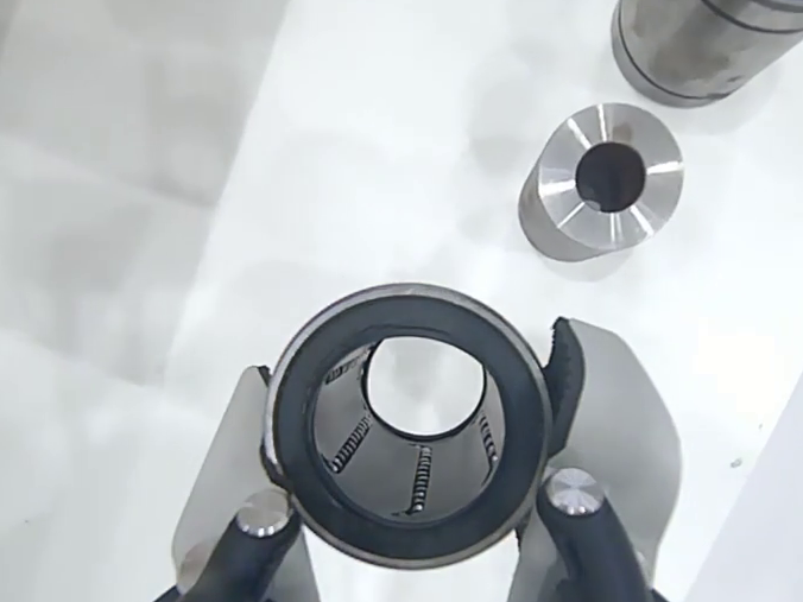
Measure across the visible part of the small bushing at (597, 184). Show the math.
Real span ~ 3.8 cm
Endpoints: (539, 155), (668, 219)
Span in the image = sqrt((668 - 539)**2 + (219 - 155)**2) = 144 px
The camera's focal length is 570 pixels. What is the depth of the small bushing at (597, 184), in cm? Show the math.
Depth = focal length * real span / span in the image = 570 * 3.8 / 144 = 15.0 cm
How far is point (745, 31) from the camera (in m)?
0.132
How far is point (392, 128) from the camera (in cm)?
19.6
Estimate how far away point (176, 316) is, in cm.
21.0
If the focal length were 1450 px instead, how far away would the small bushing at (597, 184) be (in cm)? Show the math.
Depth = focal length * real span / span in the image = 1450 * 3.8 / 144 = 38.3 cm
